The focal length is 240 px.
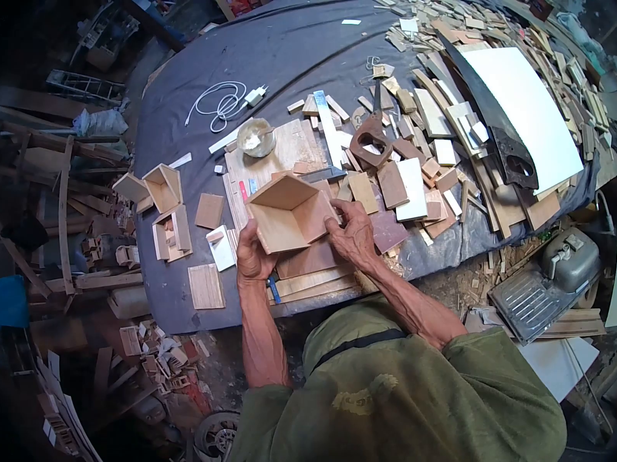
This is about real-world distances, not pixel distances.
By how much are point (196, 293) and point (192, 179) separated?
0.344 m

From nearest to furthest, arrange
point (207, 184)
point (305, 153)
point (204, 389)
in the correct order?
1. point (305, 153)
2. point (207, 184)
3. point (204, 389)

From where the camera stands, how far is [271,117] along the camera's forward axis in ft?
2.006

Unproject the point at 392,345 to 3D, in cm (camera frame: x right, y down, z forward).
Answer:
(13.1, 18.4, 32.9)

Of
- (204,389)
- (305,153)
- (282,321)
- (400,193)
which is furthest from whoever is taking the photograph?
(204,389)

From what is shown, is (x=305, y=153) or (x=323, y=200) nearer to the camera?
(x=323, y=200)

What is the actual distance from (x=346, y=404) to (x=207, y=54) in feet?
3.835

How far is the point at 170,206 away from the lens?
66.7 centimetres

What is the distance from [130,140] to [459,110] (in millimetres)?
3284

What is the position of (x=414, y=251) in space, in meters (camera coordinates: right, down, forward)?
(0.239, 0.048, 0.498)

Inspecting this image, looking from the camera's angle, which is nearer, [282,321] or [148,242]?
[148,242]

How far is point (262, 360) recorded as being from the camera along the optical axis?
352mm

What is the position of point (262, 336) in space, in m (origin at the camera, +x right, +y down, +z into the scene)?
(-0.081, 0.180, 0.372)

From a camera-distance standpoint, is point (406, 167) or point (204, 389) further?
point (204, 389)

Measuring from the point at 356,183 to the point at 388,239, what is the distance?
0.446ft

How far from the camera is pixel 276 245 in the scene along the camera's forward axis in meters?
0.372

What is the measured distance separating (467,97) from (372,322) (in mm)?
573

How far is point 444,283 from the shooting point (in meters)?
1.143

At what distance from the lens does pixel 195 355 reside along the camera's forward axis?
1.586m

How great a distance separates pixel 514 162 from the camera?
38.2cm

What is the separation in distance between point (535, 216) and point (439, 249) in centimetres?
29.3

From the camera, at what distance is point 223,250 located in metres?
0.596

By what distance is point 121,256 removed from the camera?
5.315ft
